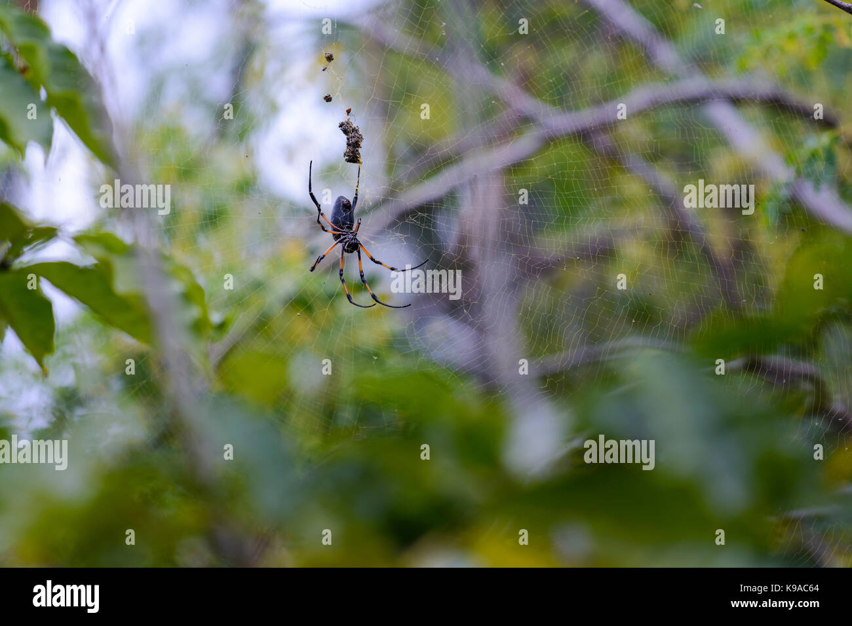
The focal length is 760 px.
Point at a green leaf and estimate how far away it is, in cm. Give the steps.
Location: (98, 295)
Opposite edges: (37, 263), (149, 326)
Apparent span = √((149 − 37)² + (326 − 263)²) = 129 px
Real span ≈ 11.0 cm
Distance from the camera = focal length × real span / apparent span = 760 × 11.0 / 129 = 64.8 cm
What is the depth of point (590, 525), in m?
0.48
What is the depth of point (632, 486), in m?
0.48
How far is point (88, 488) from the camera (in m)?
0.54
